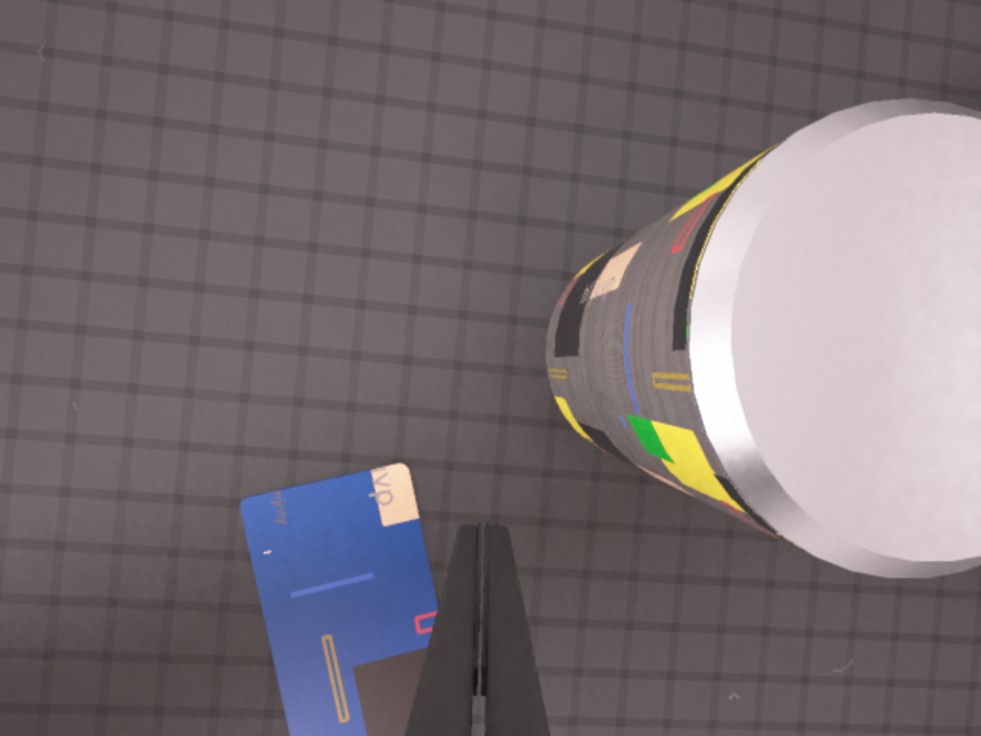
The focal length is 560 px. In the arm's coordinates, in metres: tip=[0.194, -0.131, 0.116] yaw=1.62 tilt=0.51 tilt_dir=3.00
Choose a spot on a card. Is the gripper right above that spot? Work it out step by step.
Card: pixel (344, 598)
Where the gripper would land: (470, 495)
Offset right in the image ≈ -0.040 m
Offset up in the image ≈ -0.034 m
Image right, in the arm's axes = (cos(yaw), sin(yaw)) = (cos(1.62), sin(1.62)) = (-0.049, 0.999)
Image up, in the arm's axes = (-sin(yaw), cos(yaw)) = (-0.999, -0.049)
Move = offset right × image right + offset up × image up = -0.040 × (-0.049, 0.999) + (-0.034) × (-0.999, -0.049) = (0.036, -0.038) m
Target = tip + move = (0.194, -0.131) + (0.036, -0.038) = (0.230, -0.169) m
Length of the move = √(0.036² + (-0.038)²) = 0.052 m
Lined up (within 0.02 m)? 0.052 ≥ 0.02, so no
